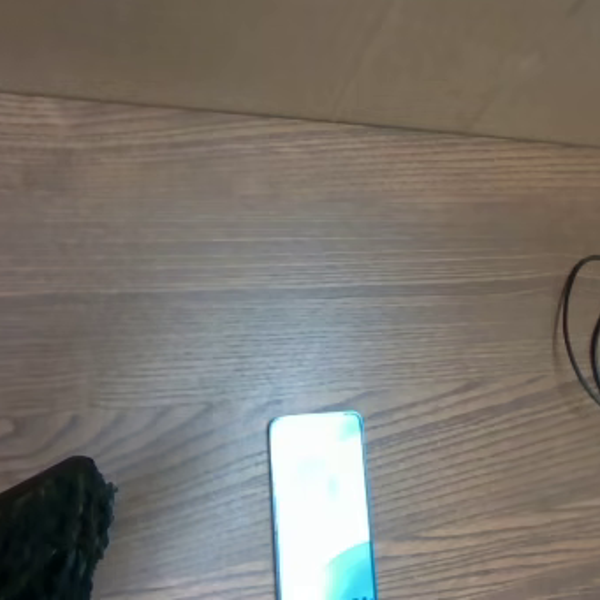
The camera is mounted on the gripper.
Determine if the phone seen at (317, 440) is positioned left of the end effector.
yes
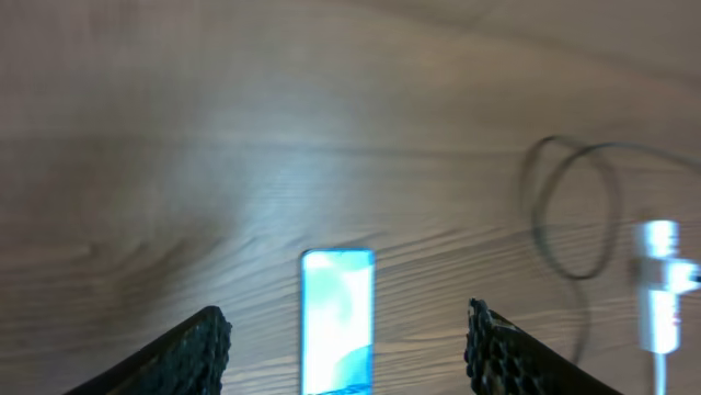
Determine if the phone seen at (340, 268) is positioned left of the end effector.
yes
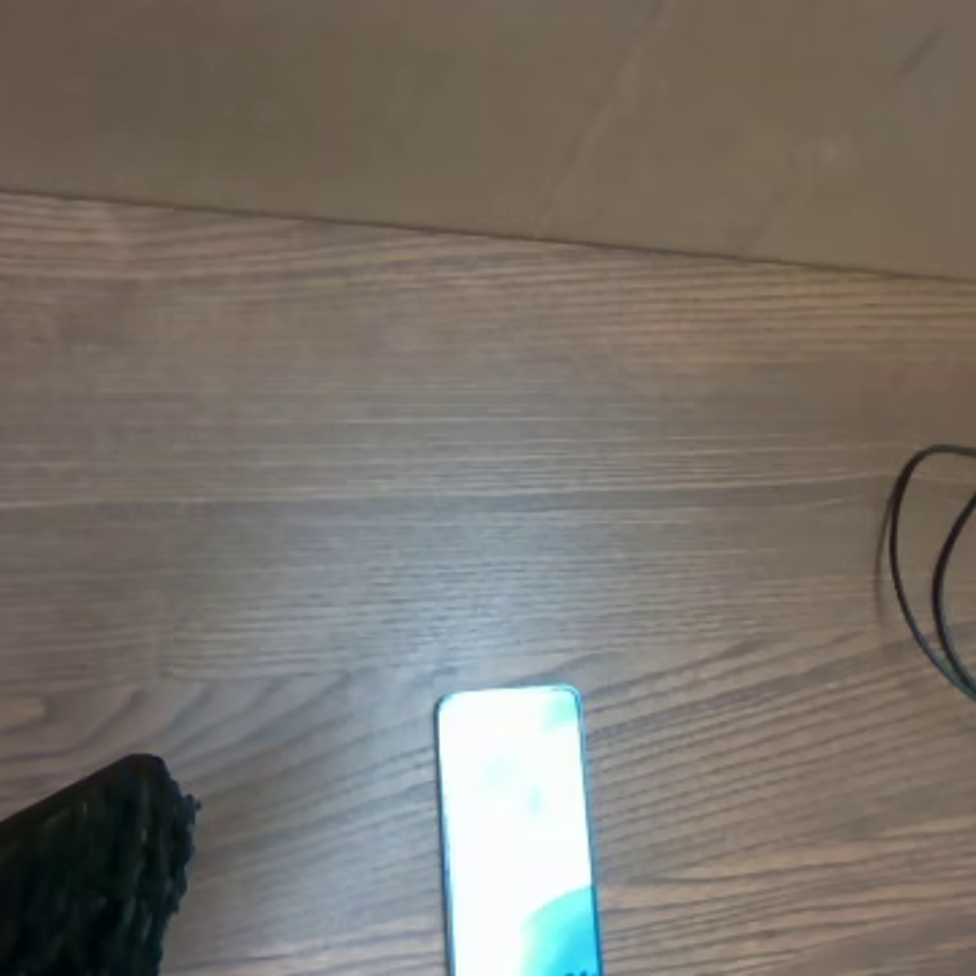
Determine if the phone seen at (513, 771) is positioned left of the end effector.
yes
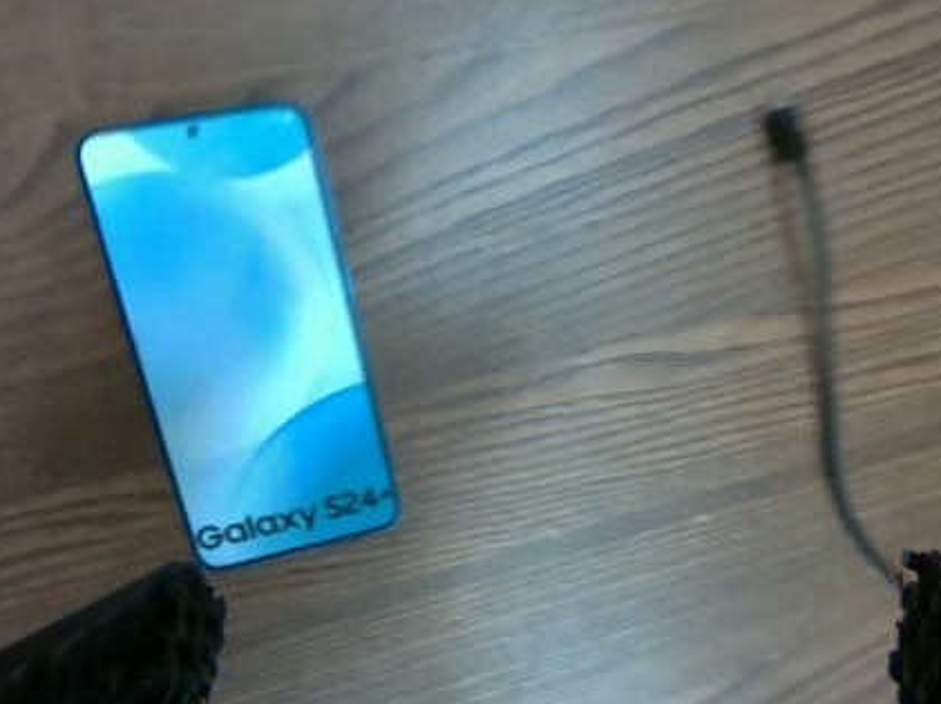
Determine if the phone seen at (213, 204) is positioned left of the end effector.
yes
